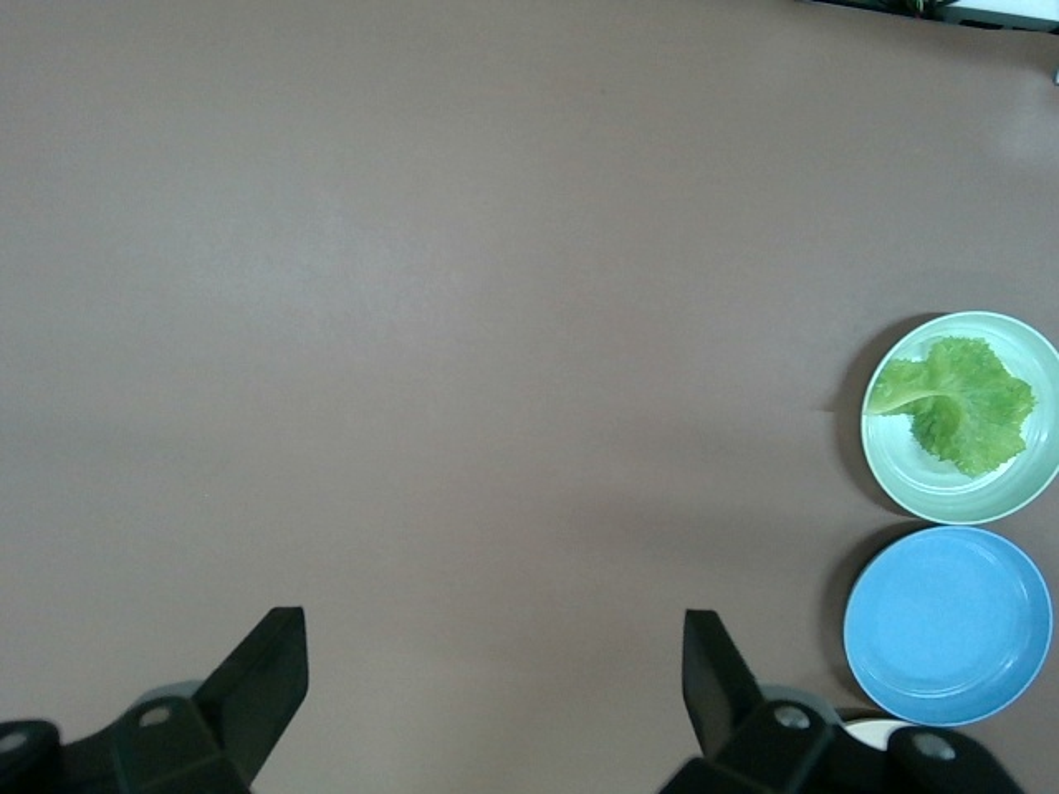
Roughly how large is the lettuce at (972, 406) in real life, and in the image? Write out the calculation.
Real size ~ 14.0 cm
Edge pixels: (898, 358), (1023, 439)
Size in the image = sqrt((1023 - 898)**2 + (439 - 358)**2) = 149 px
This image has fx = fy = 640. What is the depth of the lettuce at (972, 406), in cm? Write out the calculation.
Depth = focal length * real size / size in the image = 640 * 14.0 / 149 = 60.1 cm
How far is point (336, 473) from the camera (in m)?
0.61
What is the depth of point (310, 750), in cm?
63.9
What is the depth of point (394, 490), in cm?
61.6
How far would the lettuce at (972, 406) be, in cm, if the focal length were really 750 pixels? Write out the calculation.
Depth = focal length * real size / size in the image = 750 * 14.0 / 149 = 70.5 cm
